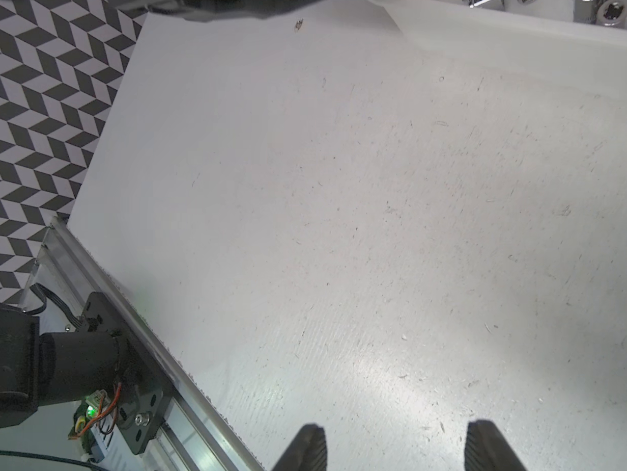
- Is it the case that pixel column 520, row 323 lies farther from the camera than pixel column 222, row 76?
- No.
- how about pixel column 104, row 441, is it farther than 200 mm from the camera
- Yes.
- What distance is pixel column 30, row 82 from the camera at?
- 508 mm.
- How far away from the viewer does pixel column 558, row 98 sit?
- 177 mm.
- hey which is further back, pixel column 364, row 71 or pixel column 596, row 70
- Pixel column 364, row 71.
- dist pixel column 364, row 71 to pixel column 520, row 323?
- 201 mm.
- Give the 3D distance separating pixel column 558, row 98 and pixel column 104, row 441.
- 487 mm.
